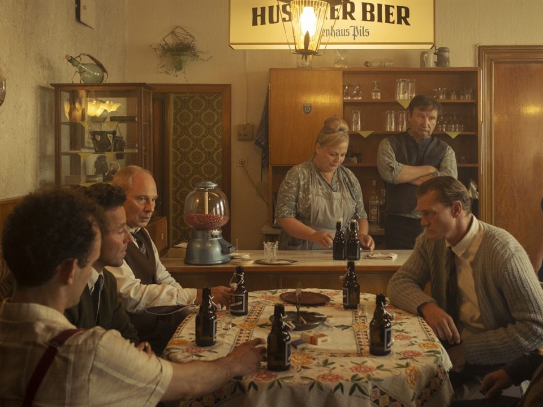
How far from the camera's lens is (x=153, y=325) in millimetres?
2890

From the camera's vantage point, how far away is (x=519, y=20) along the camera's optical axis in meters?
6.40

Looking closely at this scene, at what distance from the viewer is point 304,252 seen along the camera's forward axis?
13.4 ft

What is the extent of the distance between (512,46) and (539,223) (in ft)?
5.82

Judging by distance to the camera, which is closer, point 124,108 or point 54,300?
point 54,300

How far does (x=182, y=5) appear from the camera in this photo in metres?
6.53

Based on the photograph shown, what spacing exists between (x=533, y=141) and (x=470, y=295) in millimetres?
4289

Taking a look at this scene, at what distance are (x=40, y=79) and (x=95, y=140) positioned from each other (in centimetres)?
63

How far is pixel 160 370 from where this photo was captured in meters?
1.55

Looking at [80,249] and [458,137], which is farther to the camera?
[458,137]

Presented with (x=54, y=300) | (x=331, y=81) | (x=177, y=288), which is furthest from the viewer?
(x=331, y=81)

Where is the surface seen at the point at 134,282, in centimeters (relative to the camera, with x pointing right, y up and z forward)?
(-59, -34, 281)

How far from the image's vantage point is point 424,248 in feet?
9.48

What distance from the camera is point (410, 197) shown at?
5.06 metres

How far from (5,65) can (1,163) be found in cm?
62

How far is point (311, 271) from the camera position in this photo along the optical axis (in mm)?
3604

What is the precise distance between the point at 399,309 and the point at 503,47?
14.9 feet

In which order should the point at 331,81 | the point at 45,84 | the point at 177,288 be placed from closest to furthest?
the point at 177,288, the point at 45,84, the point at 331,81

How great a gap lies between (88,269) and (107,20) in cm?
501

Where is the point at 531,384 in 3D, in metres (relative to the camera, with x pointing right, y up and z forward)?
(0.81, -0.56, 2.01)

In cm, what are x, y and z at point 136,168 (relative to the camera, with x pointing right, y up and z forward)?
(-65, 17, 317)

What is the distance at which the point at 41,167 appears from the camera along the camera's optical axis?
4.78 metres

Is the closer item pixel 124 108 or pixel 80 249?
pixel 80 249
